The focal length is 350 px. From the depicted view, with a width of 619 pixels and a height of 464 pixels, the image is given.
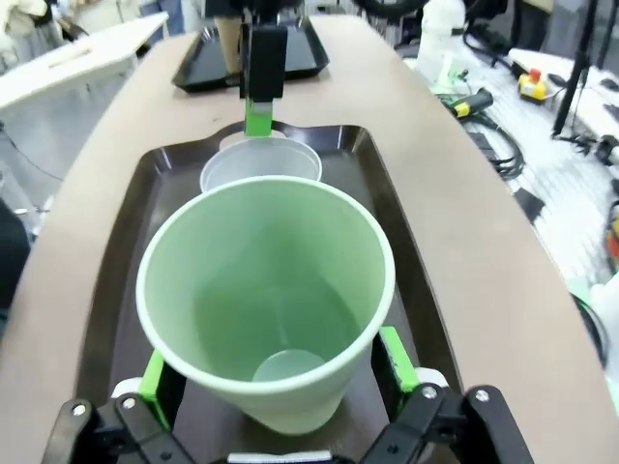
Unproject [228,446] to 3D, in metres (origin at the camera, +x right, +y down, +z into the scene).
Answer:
(-0.052, 0.147, 0.216)

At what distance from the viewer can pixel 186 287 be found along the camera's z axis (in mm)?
127

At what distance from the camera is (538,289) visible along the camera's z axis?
11.16 inches

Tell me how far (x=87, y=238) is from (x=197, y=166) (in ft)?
0.537

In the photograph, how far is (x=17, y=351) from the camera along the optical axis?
0.266 metres

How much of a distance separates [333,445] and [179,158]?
0.369m

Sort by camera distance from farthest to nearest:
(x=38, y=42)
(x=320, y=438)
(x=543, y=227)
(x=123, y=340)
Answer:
(x=38, y=42), (x=543, y=227), (x=123, y=340), (x=320, y=438)

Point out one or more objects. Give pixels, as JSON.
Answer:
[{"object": "green cup", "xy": [266, 291]}]

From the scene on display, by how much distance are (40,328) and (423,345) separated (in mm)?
367

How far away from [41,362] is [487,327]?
416mm

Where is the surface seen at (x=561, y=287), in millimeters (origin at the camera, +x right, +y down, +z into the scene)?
(259, 48, 281)

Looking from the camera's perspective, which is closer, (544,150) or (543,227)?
(543,227)

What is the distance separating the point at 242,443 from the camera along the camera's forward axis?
218 mm

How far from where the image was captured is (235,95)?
551mm

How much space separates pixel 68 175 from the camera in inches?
17.71

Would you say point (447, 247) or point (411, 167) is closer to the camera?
point (447, 247)

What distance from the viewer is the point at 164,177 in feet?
1.362

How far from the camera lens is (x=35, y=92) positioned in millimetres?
879
